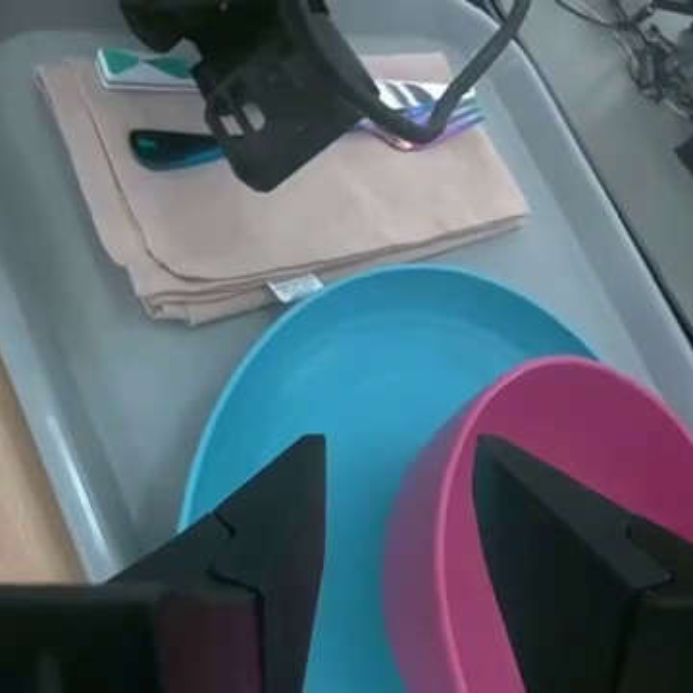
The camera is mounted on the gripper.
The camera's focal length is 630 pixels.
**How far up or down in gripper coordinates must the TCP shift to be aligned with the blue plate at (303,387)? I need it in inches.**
Down by 1.7in.

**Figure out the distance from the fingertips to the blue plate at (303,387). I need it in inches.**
5.4in.

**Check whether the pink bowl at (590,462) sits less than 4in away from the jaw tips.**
No.

